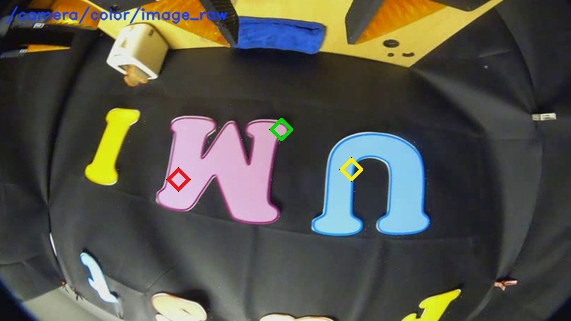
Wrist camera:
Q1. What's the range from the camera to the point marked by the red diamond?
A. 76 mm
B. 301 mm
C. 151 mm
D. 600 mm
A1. D

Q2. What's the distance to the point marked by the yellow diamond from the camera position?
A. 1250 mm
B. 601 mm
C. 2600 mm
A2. B

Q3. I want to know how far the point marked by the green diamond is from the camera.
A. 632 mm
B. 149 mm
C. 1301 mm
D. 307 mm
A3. A

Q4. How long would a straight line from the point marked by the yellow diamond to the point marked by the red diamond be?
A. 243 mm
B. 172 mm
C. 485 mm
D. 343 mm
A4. C

